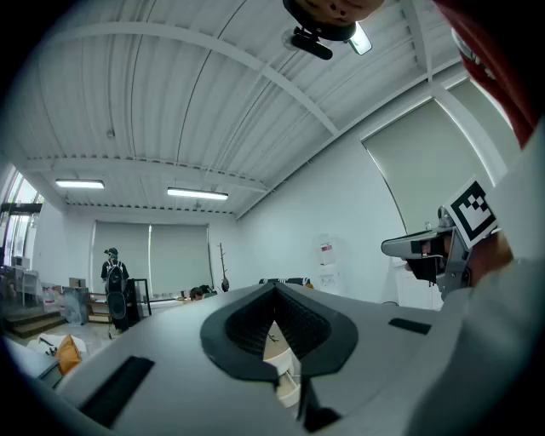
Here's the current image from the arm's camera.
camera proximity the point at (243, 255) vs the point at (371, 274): The point at (371, 274)
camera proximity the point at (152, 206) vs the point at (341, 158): The point at (341, 158)
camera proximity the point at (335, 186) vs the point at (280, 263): The point at (335, 186)
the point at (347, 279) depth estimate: 1.70m
